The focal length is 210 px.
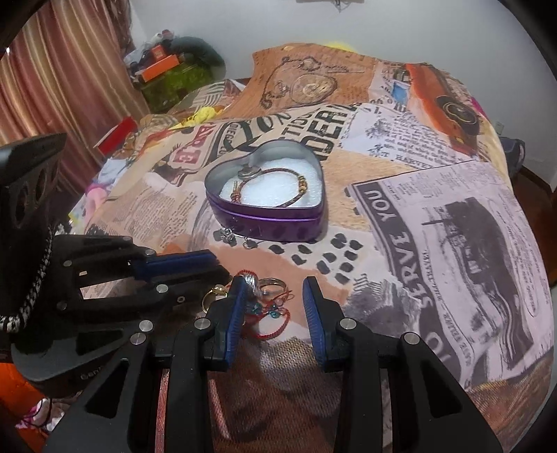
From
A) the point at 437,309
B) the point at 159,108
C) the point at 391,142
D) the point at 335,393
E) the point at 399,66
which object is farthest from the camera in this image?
the point at 159,108

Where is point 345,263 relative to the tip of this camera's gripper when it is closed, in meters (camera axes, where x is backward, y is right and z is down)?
(-0.014, 0.051, -0.013)

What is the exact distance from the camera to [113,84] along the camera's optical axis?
3.555 feet

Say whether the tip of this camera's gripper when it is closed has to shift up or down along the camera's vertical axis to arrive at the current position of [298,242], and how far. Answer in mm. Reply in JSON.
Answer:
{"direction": "up", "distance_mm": 27}

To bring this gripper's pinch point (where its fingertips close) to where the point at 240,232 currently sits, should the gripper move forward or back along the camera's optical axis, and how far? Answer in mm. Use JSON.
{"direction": "forward", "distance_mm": 42}

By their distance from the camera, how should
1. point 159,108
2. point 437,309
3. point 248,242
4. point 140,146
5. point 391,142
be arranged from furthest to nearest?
1. point 159,108
2. point 140,146
3. point 391,142
4. point 248,242
5. point 437,309

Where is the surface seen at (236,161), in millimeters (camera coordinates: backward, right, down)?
(-187, -31, -62)

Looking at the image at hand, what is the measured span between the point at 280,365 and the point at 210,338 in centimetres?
4.5

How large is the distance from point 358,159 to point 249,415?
240 mm

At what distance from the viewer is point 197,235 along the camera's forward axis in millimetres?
176

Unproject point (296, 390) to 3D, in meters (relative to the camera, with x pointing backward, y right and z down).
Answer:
(-0.081, 0.012, 0.076)

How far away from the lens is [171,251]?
0.164m

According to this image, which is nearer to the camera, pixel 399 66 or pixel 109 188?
pixel 399 66

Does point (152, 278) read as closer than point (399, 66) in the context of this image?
Yes

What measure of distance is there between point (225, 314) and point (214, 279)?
0.164ft

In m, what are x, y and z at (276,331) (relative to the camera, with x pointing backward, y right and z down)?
(-0.111, 0.003, 0.057)

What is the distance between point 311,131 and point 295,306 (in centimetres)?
22.1

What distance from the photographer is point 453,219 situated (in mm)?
143

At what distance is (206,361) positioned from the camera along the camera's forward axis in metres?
0.064

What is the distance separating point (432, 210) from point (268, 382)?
0.185 m

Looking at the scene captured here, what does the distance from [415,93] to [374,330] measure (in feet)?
2.099

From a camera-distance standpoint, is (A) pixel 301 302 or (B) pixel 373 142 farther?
(B) pixel 373 142

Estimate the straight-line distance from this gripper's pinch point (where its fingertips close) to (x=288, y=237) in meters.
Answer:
0.046

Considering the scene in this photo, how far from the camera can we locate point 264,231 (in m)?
0.160

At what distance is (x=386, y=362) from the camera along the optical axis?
62mm

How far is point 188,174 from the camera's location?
272 mm

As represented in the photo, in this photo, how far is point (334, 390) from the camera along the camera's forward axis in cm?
7.7
